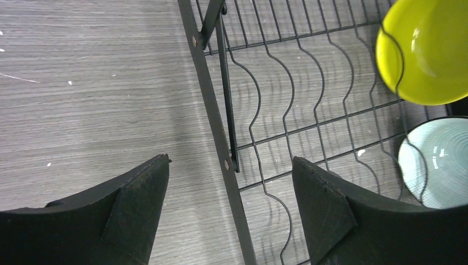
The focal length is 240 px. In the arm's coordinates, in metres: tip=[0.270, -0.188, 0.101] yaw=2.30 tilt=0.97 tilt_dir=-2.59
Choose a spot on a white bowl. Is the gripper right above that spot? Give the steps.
White bowl: at (437, 139)
Where the gripper would land: (208, 158)
Gap right in the picture: about 0.261 m
Gap up in the picture: about 0.022 m
Picture right, in the arm's axes = (cos(yaw), sin(yaw)) = (cos(2.30), sin(2.30)) = (-0.666, 0.746)
Picture up, in the arm's axes = (-sin(yaw), cos(yaw)) = (-0.746, -0.666)
Move = gap right * picture right + gap up * picture up = 0.261 * (-0.666, 0.746) + 0.022 * (-0.746, -0.666) = (-0.190, 0.180) m
Goal = tip + move = (0.270, -0.188) + (-0.190, 0.180) = (0.080, -0.008) m
Distance to move = sqrt((-0.190)^2 + 0.180^2) = 0.262 m
Lined up (within 0.02 m)? 0.262 >= 0.02, so no
